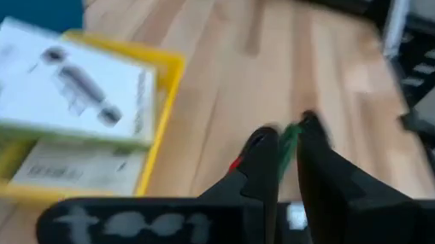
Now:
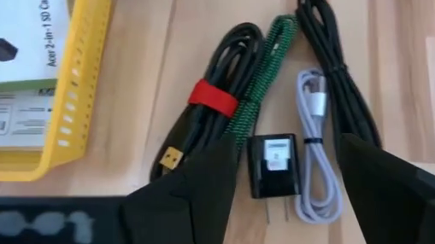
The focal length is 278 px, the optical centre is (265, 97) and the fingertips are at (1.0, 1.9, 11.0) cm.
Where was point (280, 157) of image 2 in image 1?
[299, 219]
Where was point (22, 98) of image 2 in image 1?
[100, 157]
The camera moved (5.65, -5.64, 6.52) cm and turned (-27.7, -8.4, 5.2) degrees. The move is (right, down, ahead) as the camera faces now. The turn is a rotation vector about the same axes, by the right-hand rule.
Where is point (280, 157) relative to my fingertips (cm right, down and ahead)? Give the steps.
In image 1: (299, 219)
Lens distortion: small
Corrected for the turn = (299, 219) rotated by (27.7, 8.4, -5.2) degrees = (342, 74)
Shift in y = 74 - 157 = -83 px
Pixels from centre = 74 - 97 = -23 px
Depth = (focal length * move down - pixels from centre * move ahead) / shift = (278 * (-5.64) - (-23) * 6.52) / (-83) = (-1567.92 - (-149.96)) / (-83) = -1417.96 / (-83) = 17.1 cm
Right of the camera = (x - centre x) * depth / focal length = (280 - 265) * 17.1 / 278 = 0.9 cm
Down from the camera = (y - centre y) * depth / focal length = (157 - 97) * 17.1 / 278 = 3.7 cm
Offset = (right, down, depth) - fingertips = (0.9, 3.7, 17.1) - (1.0, 1.9, 11.0) = (-0.1, 1.8, 6.1) cm
Would the fingertips close on that exact spot? no
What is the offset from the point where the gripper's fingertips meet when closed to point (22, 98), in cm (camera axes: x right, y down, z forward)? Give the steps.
In image 1: (100, 157)
Lens distortion: small
Corrected for the turn = (100, 157) rotated by (27.7, 8.4, -5.2) degrees = (151, 33)
Shift in x = 151 - 22 = 129 px
Pixels from centre = 151 - 265 = -114 px
Depth = (focal length * move right - pixels from centre * move ahead) / shift = (278 * 5.65 - (-114) * 6.52) / 129 = (1570.7 - (-743.28)) / 129 = 2313.98 / 129 = 17.9 cm
Right of the camera: about -15.9 cm
Down from the camera: about 0.1 cm
Offset = (right, down, depth) - fingertips = (-15.9, 0.1, 17.9) - (1.0, 1.9, 11.0) = (-16.9, -1.8, 6.9) cm
Would the fingertips close on that exact spot? no
